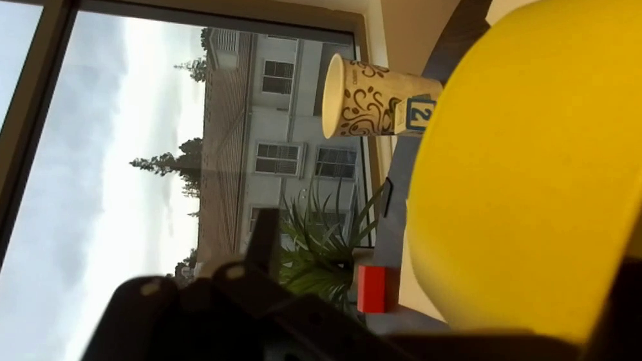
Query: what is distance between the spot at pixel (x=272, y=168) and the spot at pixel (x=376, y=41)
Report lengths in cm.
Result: About 51.9 cm
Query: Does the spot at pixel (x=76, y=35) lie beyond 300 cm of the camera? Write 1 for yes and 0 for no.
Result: 0
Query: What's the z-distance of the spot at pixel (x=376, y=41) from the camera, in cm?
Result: About 148.2 cm
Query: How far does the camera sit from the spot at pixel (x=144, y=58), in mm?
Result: About 1467 mm
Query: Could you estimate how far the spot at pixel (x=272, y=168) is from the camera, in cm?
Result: About 151.0 cm
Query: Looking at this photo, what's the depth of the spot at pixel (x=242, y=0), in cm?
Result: About 150.7 cm
